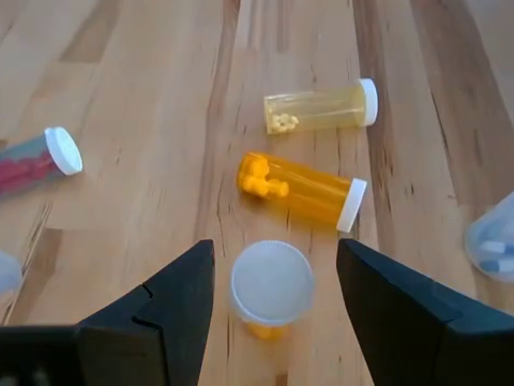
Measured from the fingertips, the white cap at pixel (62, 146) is 14 cm away.
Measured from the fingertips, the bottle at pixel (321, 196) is 7 cm away.
